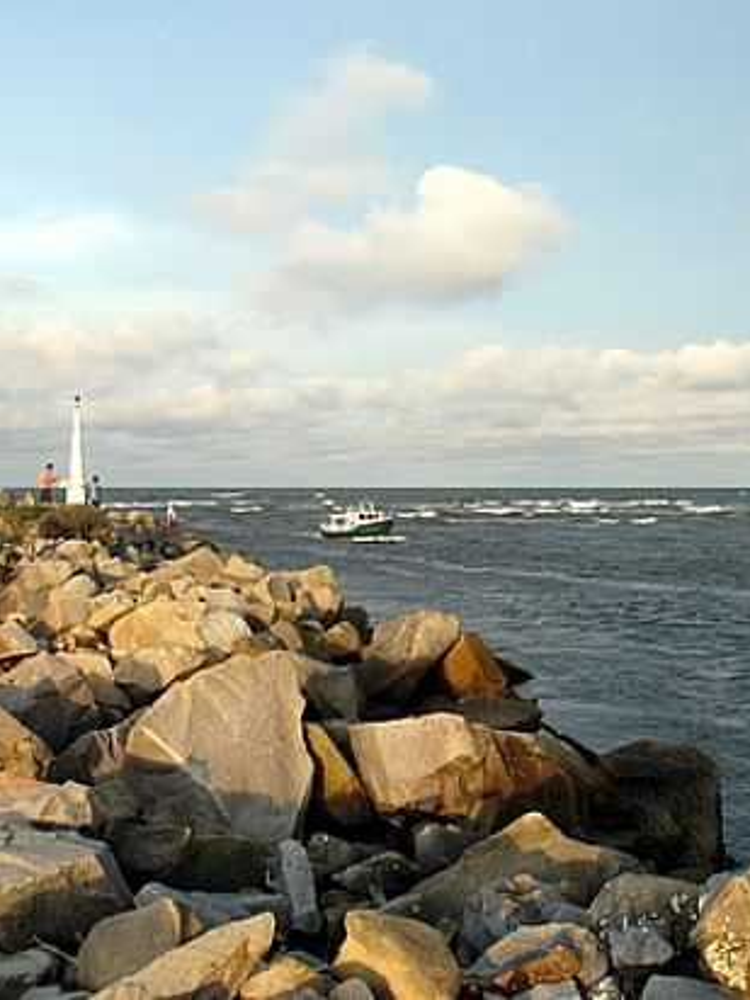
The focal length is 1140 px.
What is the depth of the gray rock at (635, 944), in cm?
486.7
